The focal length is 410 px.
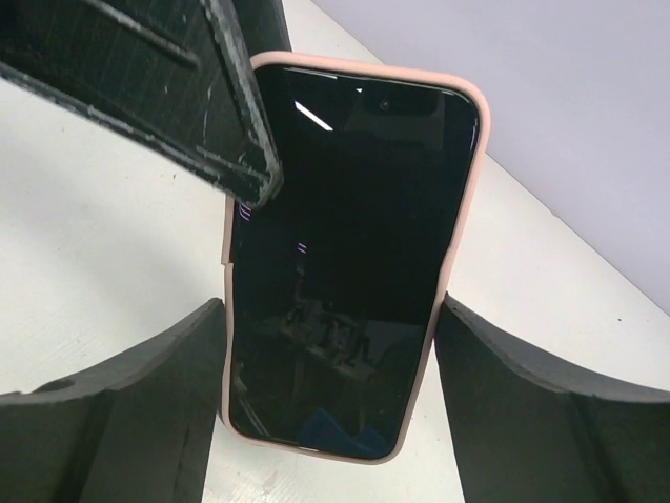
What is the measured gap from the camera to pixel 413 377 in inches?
5.84

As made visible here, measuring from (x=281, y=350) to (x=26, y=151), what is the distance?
446 millimetres

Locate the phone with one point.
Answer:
(357, 241)

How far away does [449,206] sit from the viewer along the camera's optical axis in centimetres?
12.5

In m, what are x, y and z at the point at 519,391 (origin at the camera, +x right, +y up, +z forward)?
(0.036, -0.027, 0.079)

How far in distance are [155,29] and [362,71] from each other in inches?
2.06

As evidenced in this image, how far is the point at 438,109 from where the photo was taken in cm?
11.5

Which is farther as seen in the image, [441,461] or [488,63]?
[488,63]

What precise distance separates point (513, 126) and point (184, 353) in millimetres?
654

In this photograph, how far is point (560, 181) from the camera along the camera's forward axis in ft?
2.090

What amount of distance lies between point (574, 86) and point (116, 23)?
2.015 feet

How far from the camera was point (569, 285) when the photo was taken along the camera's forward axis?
0.607m

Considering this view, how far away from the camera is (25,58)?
0.089 m

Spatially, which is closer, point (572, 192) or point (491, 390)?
point (491, 390)

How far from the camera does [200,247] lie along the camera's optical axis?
1.465 feet

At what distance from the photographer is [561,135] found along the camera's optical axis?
596 mm

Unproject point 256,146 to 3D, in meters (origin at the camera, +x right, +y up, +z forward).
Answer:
(-0.020, 0.026, 0.103)

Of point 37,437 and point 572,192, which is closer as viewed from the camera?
point 37,437
